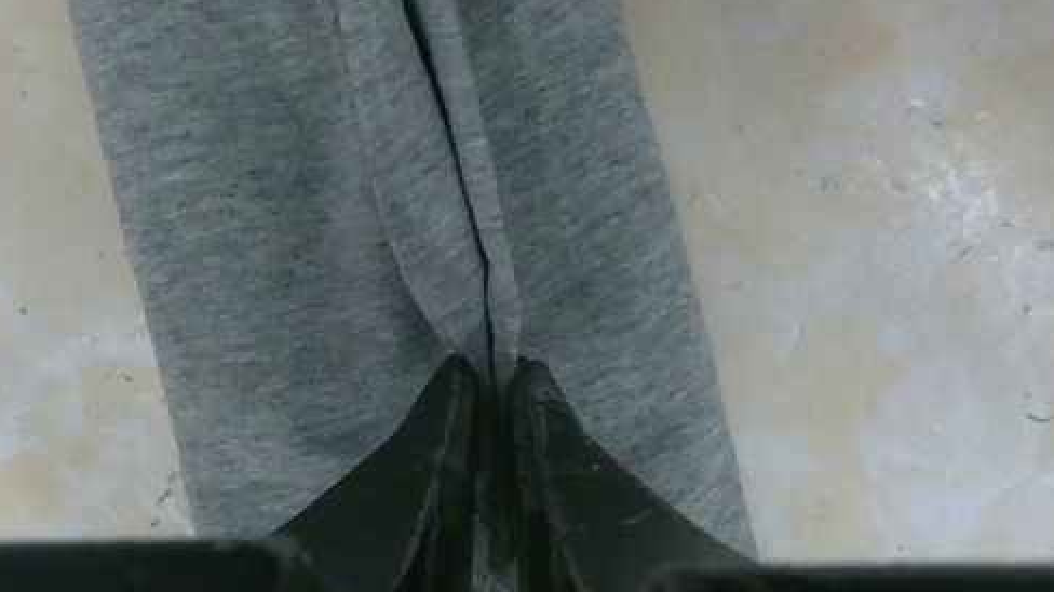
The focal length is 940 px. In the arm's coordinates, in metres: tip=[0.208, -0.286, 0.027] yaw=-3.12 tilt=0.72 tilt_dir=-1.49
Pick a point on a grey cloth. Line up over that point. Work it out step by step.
Grey cloth: pixel (374, 128)
Going straight down, the gripper lands at: (499, 361)
Offset right in the image ≈ -0.018 m
Offset up in the image ≈ 0.040 m
Image right, in the arm's axes = (cos(yaw), sin(yaw)) = (cos(-3.12), sin(-3.12)) = (-1.000, -0.022)
Image up, in the arm's axes = (-sin(yaw), cos(yaw)) = (0.022, -1.000)
Move = offset right * image right + offset up * image up = -0.018 * (-1.000, -0.022) + 0.040 * (0.022, -1.000) = (0.019, -0.040) m
Target = tip + move = (0.208, -0.286) + (0.019, -0.040) = (0.227, -0.326) m
Distance to move = sqrt(0.019^2 + (-0.040)^2) = 0.044 m
Lined up to begin with (within 0.02 m)? 0.044 >= 0.02, so no
